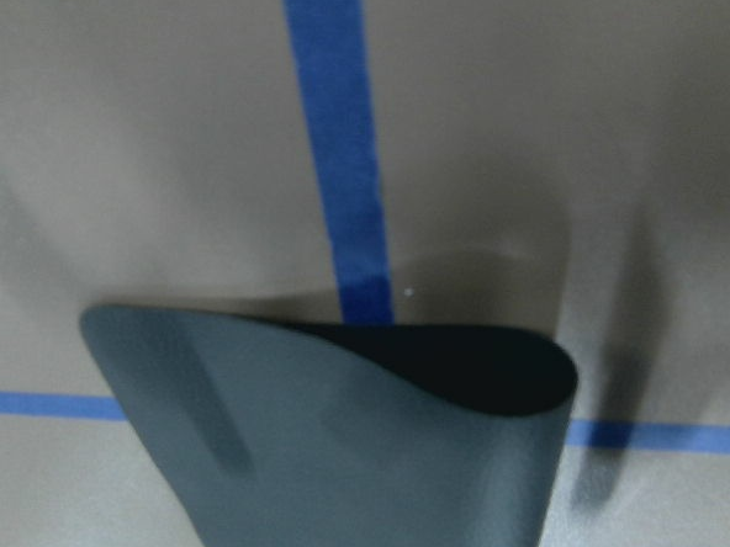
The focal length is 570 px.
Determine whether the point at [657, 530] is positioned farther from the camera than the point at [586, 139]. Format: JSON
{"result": true}
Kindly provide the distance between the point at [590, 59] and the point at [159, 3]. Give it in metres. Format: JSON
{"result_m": 0.06}
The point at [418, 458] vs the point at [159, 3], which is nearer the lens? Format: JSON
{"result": "point at [159, 3]"}
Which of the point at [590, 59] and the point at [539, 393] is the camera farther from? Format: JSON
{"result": "point at [539, 393]"}
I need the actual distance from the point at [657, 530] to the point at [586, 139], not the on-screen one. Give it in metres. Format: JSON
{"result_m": 0.12}
